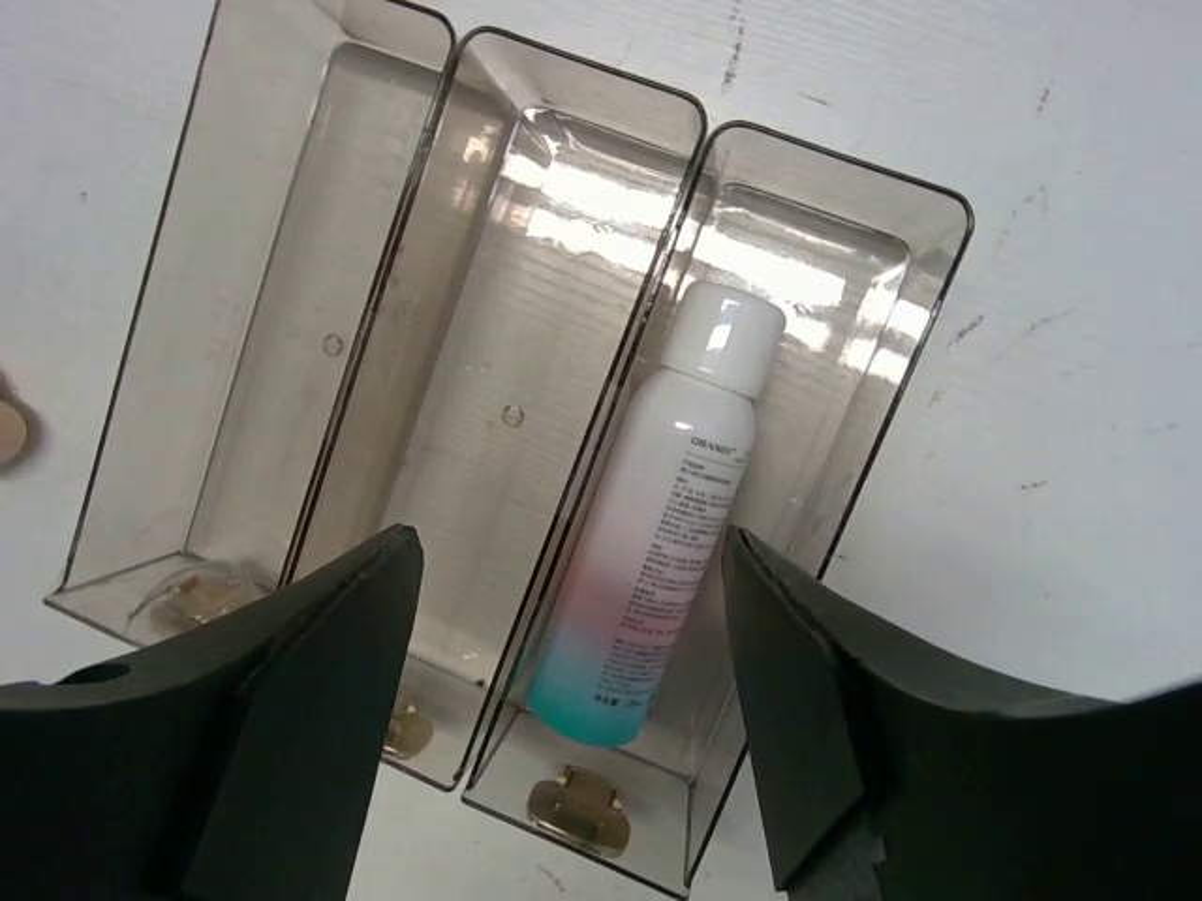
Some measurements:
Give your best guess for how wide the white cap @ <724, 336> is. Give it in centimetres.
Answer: 3.4 centimetres
